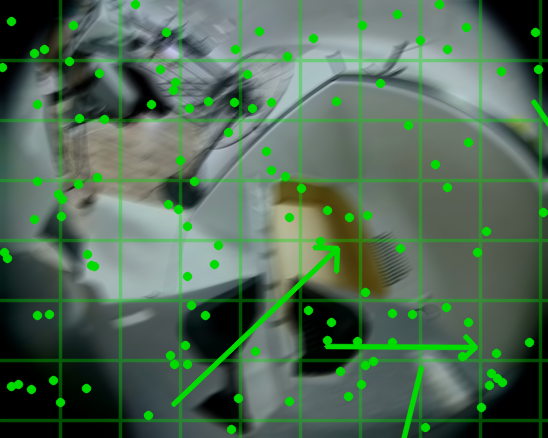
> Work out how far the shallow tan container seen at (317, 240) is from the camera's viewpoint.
15.5 centimetres
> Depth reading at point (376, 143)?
13.3 centimetres
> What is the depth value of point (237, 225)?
31.6 centimetres
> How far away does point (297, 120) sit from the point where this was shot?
16.2 centimetres
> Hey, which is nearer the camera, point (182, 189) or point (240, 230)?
point (240, 230)
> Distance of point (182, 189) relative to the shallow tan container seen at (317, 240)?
139.1 centimetres
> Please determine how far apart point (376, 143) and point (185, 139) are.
229.8 centimetres
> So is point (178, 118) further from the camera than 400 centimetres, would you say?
no
